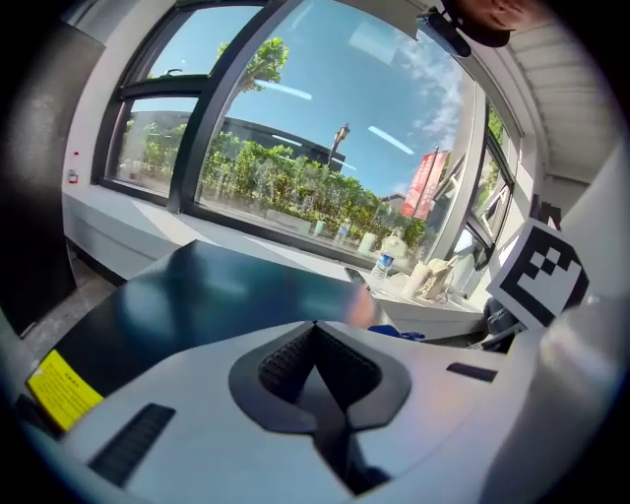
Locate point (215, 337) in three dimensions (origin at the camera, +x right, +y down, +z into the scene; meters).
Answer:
(-0.102, 0.089, 0.125)

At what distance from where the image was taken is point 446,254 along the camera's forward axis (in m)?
0.883

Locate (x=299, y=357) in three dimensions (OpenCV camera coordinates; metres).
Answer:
(-0.009, 0.072, 0.088)

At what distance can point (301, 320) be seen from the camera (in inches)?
7.83

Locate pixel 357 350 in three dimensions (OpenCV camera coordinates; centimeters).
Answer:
(2.2, 5.1, 6.6)

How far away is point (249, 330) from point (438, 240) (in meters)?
1.344

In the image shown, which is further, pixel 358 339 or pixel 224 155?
pixel 224 155

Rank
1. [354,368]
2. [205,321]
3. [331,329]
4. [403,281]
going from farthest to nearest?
[403,281], [205,321], [331,329], [354,368]

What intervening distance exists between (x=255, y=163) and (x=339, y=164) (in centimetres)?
44.6

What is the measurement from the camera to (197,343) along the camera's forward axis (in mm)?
110

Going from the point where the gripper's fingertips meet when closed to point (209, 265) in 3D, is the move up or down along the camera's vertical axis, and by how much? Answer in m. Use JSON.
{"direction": "up", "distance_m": 0.029}

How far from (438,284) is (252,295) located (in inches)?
39.47

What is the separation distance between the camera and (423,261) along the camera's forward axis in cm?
105.9

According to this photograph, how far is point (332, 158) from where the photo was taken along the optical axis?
2.405 feet

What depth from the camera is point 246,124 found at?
0.588m

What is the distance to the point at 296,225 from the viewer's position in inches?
32.89

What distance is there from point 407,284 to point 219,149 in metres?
1.208

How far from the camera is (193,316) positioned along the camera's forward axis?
0.132 metres

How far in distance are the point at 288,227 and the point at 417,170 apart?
0.957 m

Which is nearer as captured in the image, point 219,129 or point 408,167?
point 219,129

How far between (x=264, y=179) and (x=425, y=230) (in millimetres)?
1194

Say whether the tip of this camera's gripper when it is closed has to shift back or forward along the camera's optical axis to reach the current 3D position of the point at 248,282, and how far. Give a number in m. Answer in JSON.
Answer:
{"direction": "forward", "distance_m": 0.120}

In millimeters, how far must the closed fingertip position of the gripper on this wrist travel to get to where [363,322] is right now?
168

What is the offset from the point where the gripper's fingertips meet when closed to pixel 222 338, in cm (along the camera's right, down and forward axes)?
(-10.2, 3.8, 1.8)

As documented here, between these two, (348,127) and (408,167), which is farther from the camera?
(408,167)

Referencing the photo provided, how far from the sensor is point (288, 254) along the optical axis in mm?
650

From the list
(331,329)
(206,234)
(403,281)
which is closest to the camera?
(331,329)
